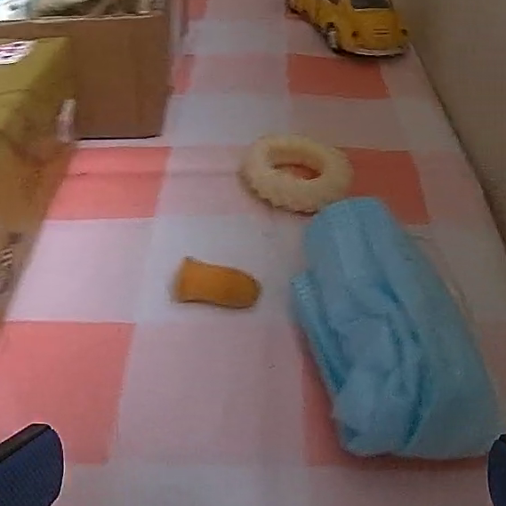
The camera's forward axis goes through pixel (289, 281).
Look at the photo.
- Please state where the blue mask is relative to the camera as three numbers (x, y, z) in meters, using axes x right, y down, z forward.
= 0.030, 0.013, 0.173
